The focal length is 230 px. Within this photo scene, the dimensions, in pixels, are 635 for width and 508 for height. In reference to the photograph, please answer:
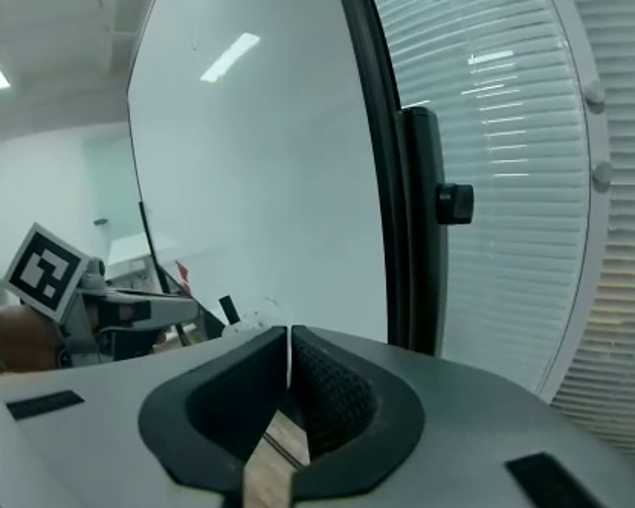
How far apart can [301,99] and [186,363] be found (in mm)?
196

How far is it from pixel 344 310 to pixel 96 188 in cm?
369.9

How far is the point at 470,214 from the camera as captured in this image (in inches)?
4.71

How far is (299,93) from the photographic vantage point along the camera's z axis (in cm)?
16.5

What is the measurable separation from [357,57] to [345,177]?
0.089 metres

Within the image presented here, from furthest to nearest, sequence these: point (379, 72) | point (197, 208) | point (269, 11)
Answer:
point (197, 208) → point (269, 11) → point (379, 72)

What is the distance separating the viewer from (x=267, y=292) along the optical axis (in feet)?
1.002

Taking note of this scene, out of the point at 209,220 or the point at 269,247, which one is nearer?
the point at 269,247

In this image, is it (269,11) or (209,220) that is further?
(209,220)

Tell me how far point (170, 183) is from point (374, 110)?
55.1 centimetres

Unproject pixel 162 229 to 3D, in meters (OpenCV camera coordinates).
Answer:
(-0.529, -0.068, 0.689)

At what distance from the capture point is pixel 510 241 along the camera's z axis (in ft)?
1.056

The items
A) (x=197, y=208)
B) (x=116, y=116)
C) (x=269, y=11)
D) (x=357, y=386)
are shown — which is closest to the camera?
(x=357, y=386)

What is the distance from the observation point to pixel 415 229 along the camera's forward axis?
13.4 centimetres

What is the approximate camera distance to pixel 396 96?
0.123 metres

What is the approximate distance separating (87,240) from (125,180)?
998mm

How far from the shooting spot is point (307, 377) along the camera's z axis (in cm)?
9.6

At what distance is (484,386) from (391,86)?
0.158 m

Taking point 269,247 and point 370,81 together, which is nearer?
point 370,81

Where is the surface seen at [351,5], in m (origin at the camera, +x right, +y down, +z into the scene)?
(0.029, -0.169, 0.104)

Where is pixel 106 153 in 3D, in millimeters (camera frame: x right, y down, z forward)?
(-2882, -1256, 2194)

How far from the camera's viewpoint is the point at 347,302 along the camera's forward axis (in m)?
0.212

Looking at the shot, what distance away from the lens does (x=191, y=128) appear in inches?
12.80
